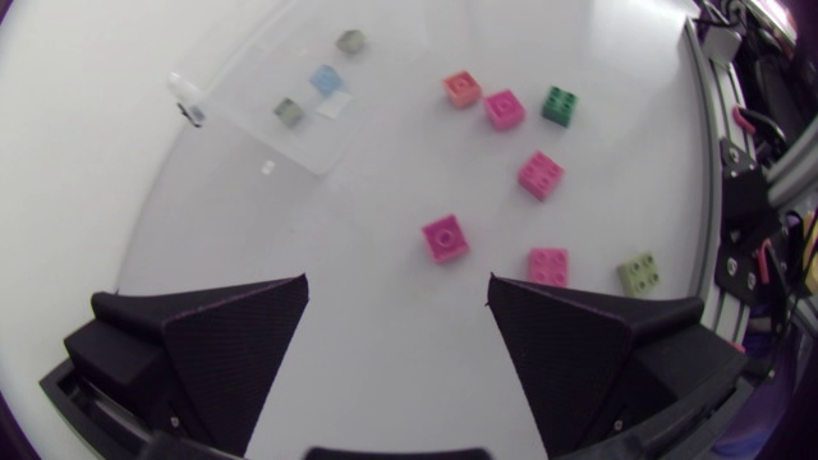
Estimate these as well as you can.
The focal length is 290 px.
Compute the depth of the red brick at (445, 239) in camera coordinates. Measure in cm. That's 23.8 cm.
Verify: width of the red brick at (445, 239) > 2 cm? yep
